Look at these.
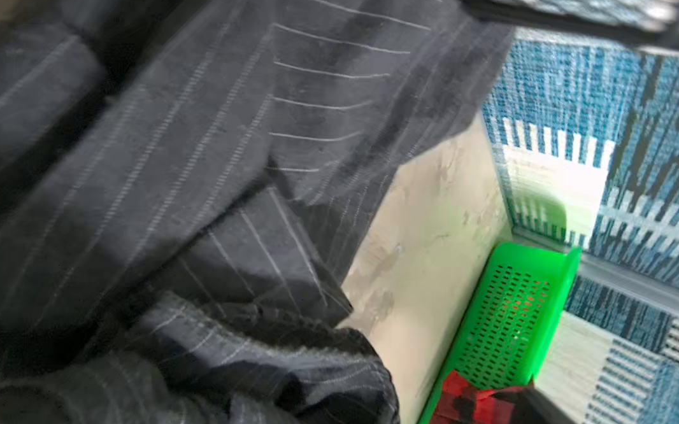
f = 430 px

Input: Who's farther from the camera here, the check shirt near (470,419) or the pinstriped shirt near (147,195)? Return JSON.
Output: {"result": "check shirt"}
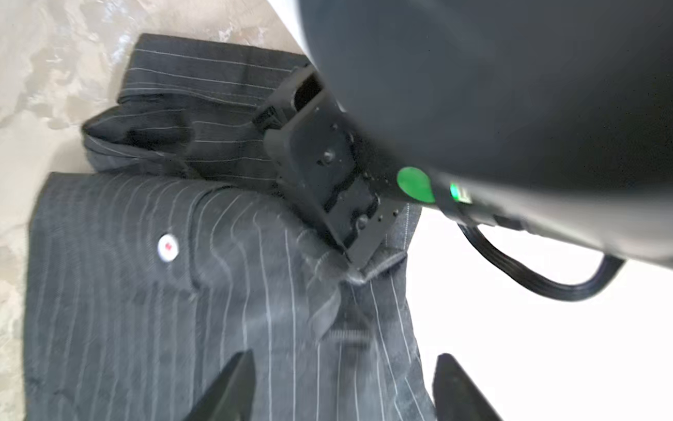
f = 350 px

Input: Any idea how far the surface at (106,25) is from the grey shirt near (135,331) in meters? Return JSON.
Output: {"result_m": 0.179}
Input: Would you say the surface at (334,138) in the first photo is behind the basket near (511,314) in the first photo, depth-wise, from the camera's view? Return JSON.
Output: {"result": false}
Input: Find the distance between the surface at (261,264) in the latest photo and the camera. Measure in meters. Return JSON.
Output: {"result_m": 0.165}
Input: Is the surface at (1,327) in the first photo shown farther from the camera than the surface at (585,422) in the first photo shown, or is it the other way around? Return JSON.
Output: {"result": "surface at (585,422) in the first photo shown"}
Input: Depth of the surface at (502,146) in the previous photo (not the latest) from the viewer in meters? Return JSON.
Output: {"result_m": 0.534}
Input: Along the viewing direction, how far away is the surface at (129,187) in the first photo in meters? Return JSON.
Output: {"result_m": 0.103}
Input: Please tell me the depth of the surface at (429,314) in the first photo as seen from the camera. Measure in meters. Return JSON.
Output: {"result_m": 0.491}
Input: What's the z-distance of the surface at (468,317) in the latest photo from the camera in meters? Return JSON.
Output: {"result_m": 0.243}
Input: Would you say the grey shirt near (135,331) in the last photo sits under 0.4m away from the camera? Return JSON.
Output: {"result": true}
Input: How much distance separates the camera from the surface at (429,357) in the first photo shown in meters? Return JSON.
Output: {"result_m": 0.569}
